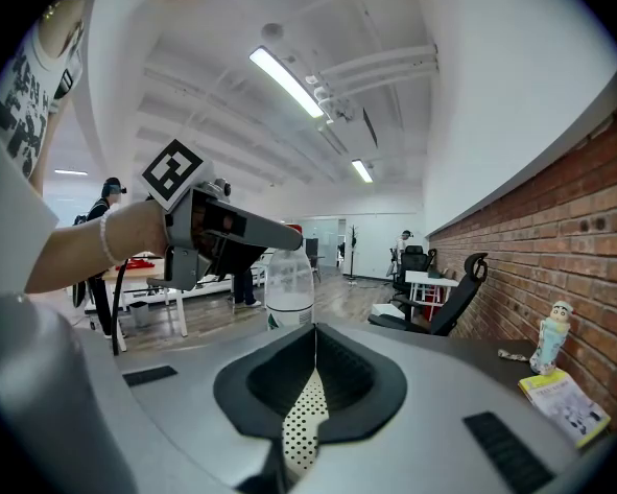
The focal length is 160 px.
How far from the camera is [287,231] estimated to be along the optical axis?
171 millimetres

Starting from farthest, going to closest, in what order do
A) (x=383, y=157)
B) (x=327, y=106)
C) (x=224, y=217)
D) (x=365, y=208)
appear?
1. (x=365, y=208)
2. (x=383, y=157)
3. (x=327, y=106)
4. (x=224, y=217)

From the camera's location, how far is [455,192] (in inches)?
44.76

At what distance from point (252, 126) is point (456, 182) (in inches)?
138.30

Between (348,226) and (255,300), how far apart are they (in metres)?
3.732

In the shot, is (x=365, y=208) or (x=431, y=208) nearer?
(x=431, y=208)

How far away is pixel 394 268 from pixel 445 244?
2.295 metres

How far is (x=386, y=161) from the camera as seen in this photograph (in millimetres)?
3370

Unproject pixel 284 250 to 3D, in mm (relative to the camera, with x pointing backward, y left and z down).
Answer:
(-183, 28, 4)

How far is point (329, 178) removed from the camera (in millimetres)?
4984

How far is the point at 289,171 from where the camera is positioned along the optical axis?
4903 mm

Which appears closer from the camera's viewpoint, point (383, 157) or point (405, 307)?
point (405, 307)

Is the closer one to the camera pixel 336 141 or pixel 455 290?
pixel 455 290

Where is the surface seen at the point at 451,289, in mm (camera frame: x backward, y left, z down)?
(-1362, -1611, 491)

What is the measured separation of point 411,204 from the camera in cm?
407.9

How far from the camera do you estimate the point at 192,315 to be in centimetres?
201.6

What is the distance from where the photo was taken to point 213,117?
2.426m

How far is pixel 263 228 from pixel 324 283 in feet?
14.368

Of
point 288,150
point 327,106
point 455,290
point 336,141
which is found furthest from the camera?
point 288,150

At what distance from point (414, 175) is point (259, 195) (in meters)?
6.009

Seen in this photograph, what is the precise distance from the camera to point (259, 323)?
25.28 inches

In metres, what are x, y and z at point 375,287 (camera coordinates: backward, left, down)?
(-3.868, -1.752, 1.079)

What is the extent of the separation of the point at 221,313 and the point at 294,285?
2.672 meters
